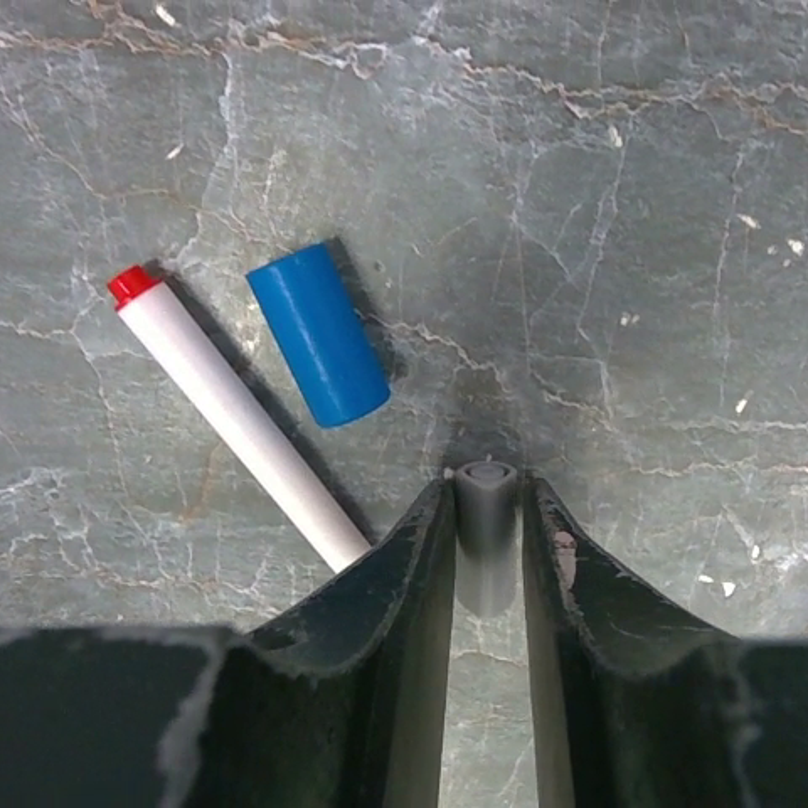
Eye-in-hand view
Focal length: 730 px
Before I go further, how long is the blue cap seen at [298, 290]? A rough figure will do. Don't use digits. Answer: three centimetres
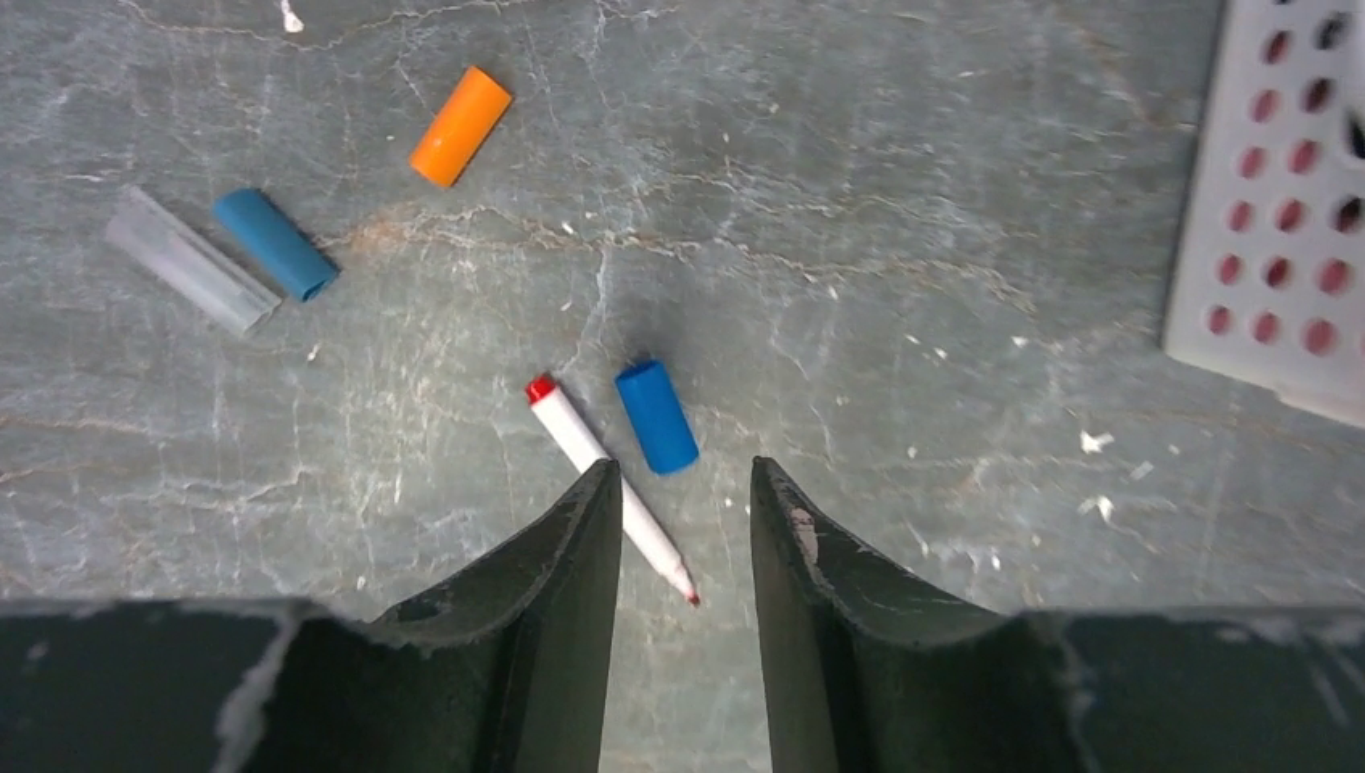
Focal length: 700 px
Before I go further, how long is the orange cap seen at [475, 105]? A rough figure will do. Don't use digits. Answer: three centimetres
